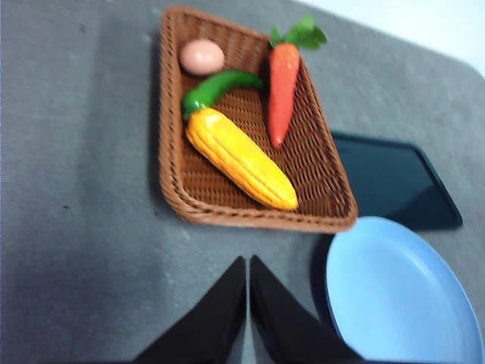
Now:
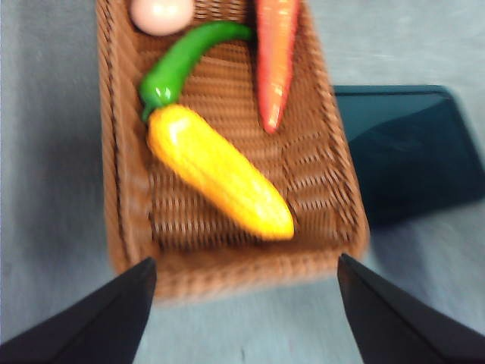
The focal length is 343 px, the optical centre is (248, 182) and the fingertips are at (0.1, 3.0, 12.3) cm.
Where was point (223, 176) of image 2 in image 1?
[244, 155]
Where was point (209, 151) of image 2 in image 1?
[235, 137]
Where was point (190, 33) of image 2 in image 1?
[221, 74]
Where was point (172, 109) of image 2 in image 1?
[209, 108]
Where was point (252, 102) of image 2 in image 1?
[263, 128]
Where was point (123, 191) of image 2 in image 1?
[175, 150]
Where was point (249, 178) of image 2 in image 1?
[264, 161]
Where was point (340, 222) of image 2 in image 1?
[334, 203]
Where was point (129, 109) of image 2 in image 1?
[177, 109]
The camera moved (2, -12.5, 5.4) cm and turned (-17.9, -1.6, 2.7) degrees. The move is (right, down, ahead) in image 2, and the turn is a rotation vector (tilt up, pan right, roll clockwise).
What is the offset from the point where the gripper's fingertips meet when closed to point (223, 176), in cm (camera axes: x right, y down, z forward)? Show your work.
Same point in image 1: (244, 155)
Lens distortion: small
Without the rotation = (244, 155) rotated by (17.9, 1.6, -2.7) degrees = (250, 41)
Parallax in y = 41 - 176 = -135 px
Pixels from centre = 41 - 182 = -141 px
Depth = (focal length × move down - pixels from centre × move ahead) / parallax = (343 × (-12.5) - (-141) × 5.4) / (-135) = (-4287.5 - (-761.4)) / (-135) = -3526.1 / (-135) = 26.1 cm
Right of the camera = (x - centre x) × depth / focal length = (223 - 248) × 26.1 / 343 = -1.9 cm
Down from the camera = (y - centre y) × depth / focal length = (176 - 182) × 26.1 / 343 = -0.5 cm
From the fingertips = (right, down, depth) - fingertips = (-1.9, -0.5, 26.1) - (0.1, 3.0, 12.3) = (-2.0, -3.5, 13.8) cm
Between the fingers? no
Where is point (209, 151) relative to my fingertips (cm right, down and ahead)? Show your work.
Same point in image 1: (235, 137)
Lens distortion: small
Without the rotation = (235, 137) rotated by (17.9, 1.6, -2.7) degrees = (239, 20)
Parallax in y = 20 - 151 = -131 px
Pixels from centre = 20 - 182 = -162 px
Depth = (focal length × move down - pixels from centre × move ahead) / parallax = (343 × (-12.5) - (-162) × 5.4) / (-131) = (-4287.5 - (-874.8)) / (-131) = -3412.7 / (-131) = 26.1 cm
Right of the camera = (x - centre x) × depth / focal length = (209 - 248) × 26.1 / 343 = -3.0 cm
Down from the camera = (y - centre y) × depth / focal length = (151 - 182) × 26.1 / 343 = -2.4 cm
From the fingertips = (right, down, depth) - fingertips = (-3.0, -2.4, 26.1) - (0.1, 3.0, 12.3) = (-3.1, -5.4, 13.8) cm
Between the fingers? no
